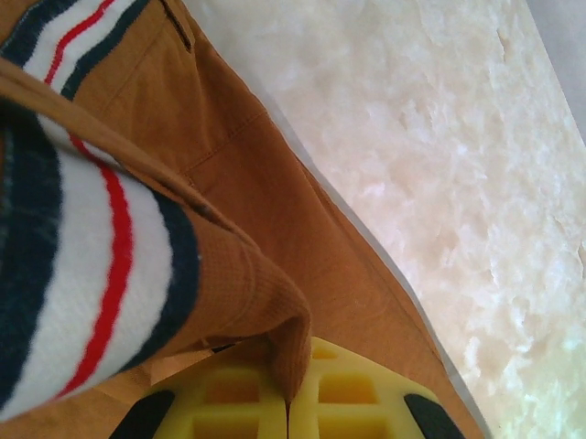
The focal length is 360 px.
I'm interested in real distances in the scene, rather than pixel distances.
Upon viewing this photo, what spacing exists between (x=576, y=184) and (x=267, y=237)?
304 mm

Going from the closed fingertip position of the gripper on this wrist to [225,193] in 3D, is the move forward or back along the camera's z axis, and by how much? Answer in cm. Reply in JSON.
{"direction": "forward", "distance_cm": 11.2}

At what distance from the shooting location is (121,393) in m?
0.184

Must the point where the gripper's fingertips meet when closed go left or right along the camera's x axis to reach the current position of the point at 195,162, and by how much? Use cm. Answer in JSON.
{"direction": "left", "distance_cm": 5.1}

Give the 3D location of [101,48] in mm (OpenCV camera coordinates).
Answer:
(-87, -82, 167)

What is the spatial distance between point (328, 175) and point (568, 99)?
0.254m

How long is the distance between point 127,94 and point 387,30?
0.181 meters

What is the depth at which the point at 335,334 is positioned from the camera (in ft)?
0.754

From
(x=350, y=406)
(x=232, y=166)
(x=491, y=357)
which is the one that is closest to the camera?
(x=350, y=406)

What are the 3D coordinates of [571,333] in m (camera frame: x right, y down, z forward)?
(0.265, 0.103, 0.331)

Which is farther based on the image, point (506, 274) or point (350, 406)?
point (506, 274)

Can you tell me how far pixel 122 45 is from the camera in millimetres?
173

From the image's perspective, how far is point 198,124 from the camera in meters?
0.198

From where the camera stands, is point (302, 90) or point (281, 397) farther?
point (302, 90)

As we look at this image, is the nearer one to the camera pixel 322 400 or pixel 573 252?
pixel 322 400

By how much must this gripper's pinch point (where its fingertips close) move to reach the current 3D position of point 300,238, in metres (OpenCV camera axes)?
(0.007, -0.025, 0.122)

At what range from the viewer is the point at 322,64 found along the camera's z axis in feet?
0.763

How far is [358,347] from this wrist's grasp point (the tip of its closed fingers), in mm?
158

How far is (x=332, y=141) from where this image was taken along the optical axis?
0.236m

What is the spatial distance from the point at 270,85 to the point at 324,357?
0.182m

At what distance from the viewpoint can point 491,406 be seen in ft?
0.967

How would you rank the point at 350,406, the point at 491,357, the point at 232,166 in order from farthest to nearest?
1. the point at 491,357
2. the point at 232,166
3. the point at 350,406

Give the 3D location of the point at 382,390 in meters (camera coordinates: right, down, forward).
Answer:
(0.017, 0.031, 0.065)

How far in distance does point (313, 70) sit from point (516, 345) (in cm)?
28.0

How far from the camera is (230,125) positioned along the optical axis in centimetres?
20.6

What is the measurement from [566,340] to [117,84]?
412 millimetres

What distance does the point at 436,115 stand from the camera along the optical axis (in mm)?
267
